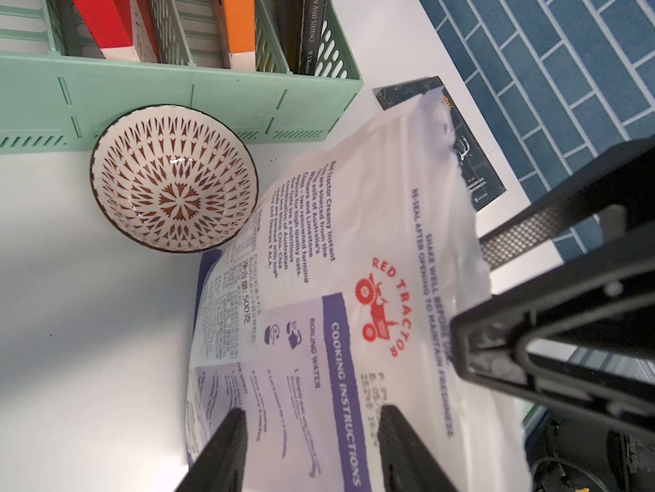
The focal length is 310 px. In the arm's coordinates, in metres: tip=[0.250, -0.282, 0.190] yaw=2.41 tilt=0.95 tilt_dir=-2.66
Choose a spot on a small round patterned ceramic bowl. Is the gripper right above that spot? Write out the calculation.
Small round patterned ceramic bowl: at (173, 177)
Spot straight below the gripper: (267, 402)
Gap right in the image ≈ -0.054 m
Gap up in the image ≈ 0.159 m
Image right, in the arm's axes = (cos(yaw), sin(yaw)) = (cos(2.41), sin(2.41)) = (-0.744, 0.668)
Image up, in the arm's axes = (-sin(yaw), cos(yaw)) = (-0.668, -0.744)
Move = gap right × image right + gap up × image up = -0.054 × (-0.744, 0.668) + 0.159 × (-0.668, -0.744) = (-0.066, -0.154) m
New position = tip + move = (0.250, -0.282) + (-0.066, -0.154) = (0.184, -0.436) m
Length of the move = √((-0.066)² + (-0.154)²) = 0.168 m
Lined up (within 0.02 m)? 0.168 ≥ 0.02, so no
